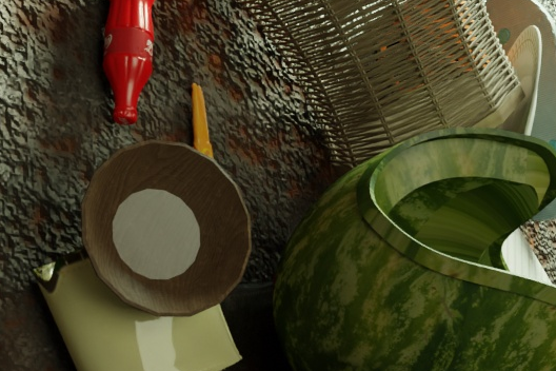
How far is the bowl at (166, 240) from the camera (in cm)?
64.0
